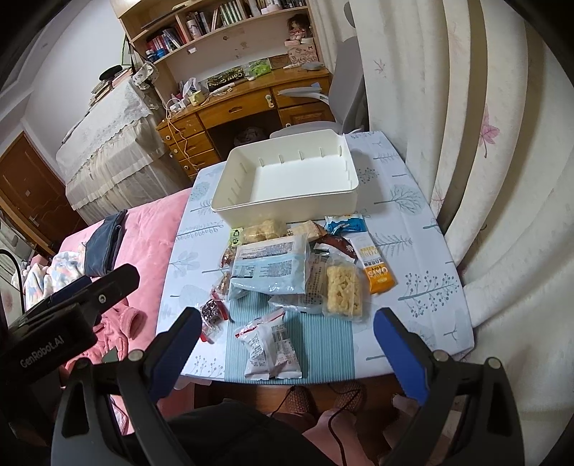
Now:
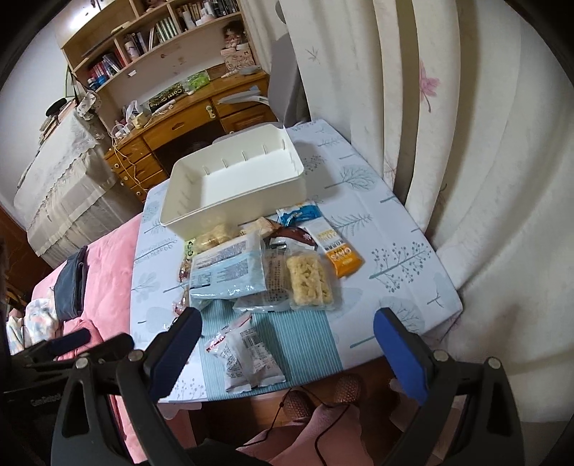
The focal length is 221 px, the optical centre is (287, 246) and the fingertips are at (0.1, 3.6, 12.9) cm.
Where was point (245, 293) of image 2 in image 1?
[284, 292]
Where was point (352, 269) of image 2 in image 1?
[385, 288]
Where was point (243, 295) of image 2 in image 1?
[282, 293]
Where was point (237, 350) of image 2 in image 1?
[266, 342]
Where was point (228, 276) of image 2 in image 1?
[271, 272]
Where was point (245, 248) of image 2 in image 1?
[291, 250]
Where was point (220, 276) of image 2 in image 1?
[263, 271]
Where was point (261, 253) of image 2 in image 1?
[305, 257]
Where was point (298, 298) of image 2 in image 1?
[331, 306]
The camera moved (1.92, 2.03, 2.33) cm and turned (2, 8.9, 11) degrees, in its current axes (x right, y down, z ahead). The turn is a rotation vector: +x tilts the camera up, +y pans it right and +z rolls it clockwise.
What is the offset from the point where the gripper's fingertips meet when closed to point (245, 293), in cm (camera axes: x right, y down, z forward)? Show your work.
Match in image 1: (284, 292)
Lens distortion: too large to triangulate
Depth by eye: about 30.4 cm
Right of the camera: about -6.1 cm
Down from the camera: about 6.6 cm
From the fingertips = (right, down, depth) - fingertips = (-6.1, 6.6, 30.4) - (0.1, 3.6, 12.9) = (-6.2, 3.0, 17.5) cm
Between the fingers? no
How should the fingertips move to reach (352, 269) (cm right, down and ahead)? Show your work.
Match in image 1: (385, 288)
Lens distortion: small
With the camera's turn undone = (385, 288) rotated by (-2, -8.9, -11) degrees = (353, 278)
Shift in y = 278 - 269 = 9 px, too small to triangulate
Depth by eye: about 35.4 cm
Right of the camera: about 10.8 cm
Down from the camera: about 3.7 cm
From the fingertips = (right, down, depth) - fingertips = (10.8, 3.7, 35.4) - (0.1, 3.6, 12.9) = (10.7, 0.1, 22.5) cm
Between the fingers? no
